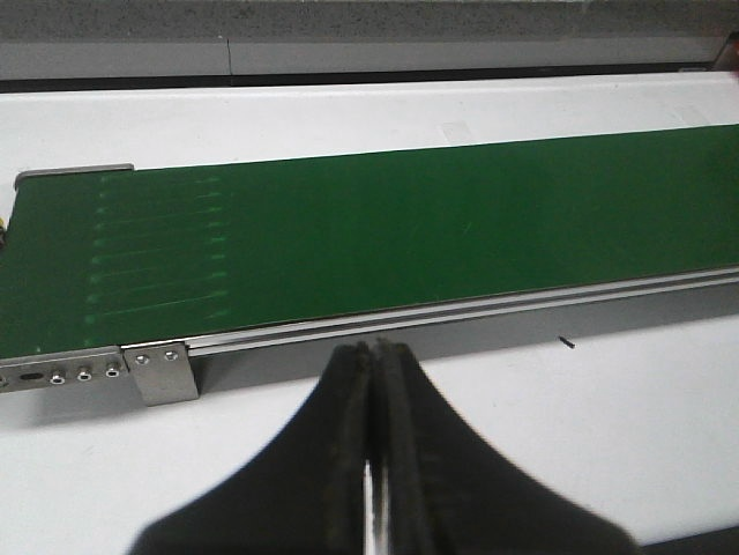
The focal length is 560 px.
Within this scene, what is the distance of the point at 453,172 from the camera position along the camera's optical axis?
1.452 feet

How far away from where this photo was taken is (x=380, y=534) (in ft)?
0.333

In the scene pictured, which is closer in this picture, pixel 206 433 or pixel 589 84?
pixel 206 433

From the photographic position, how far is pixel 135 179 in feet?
1.334

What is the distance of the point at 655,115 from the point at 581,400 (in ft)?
1.293

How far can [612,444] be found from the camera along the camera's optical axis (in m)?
0.381

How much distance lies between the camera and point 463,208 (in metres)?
0.417

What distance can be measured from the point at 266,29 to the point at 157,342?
362 mm

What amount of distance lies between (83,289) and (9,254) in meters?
0.058

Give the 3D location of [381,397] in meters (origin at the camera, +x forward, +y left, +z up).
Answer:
(0.102, -0.002, -0.026)

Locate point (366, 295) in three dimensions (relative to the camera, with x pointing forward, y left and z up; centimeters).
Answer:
(35.8, 0.2, -2.8)

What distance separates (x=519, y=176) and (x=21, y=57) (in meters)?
0.476

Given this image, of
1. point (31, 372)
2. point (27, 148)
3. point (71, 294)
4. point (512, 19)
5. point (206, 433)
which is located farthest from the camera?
point (512, 19)

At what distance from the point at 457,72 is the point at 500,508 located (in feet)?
2.088

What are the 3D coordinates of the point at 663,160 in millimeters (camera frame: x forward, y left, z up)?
(472, -242, 76)

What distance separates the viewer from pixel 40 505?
1.071 feet

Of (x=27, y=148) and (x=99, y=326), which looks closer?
(x=99, y=326)

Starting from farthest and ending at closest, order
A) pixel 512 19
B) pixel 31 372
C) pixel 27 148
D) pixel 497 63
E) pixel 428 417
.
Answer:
pixel 497 63 > pixel 512 19 > pixel 27 148 > pixel 31 372 > pixel 428 417

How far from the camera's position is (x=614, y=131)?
2.026 ft

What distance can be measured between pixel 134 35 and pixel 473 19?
33.9 cm

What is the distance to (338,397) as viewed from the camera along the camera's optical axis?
0.094 metres

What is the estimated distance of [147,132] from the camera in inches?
21.42

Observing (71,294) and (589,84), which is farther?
(589,84)
